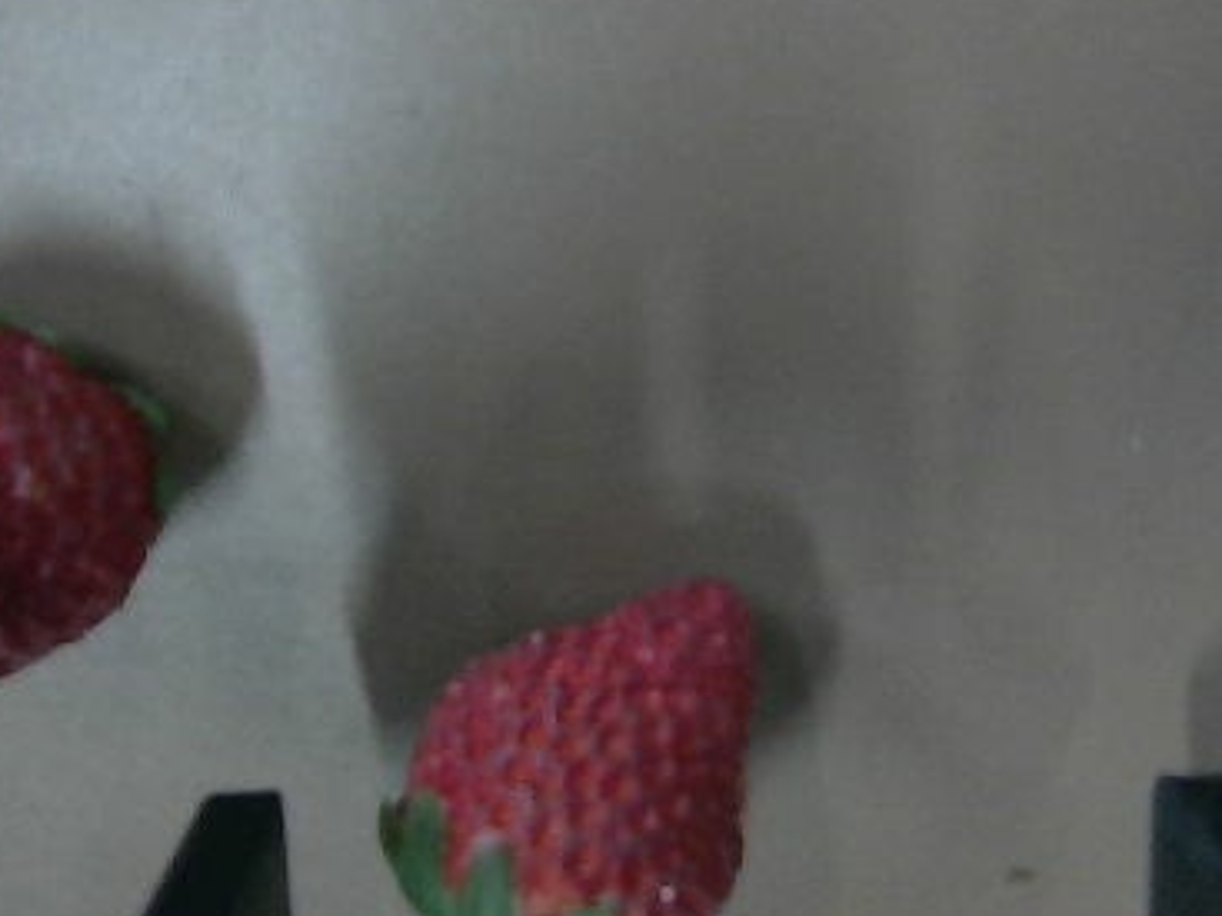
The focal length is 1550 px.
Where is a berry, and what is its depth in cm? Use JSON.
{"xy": [564, 837], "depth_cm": 12.7}
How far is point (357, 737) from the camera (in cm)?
15.8
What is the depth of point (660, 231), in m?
0.133
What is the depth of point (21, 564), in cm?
12.4
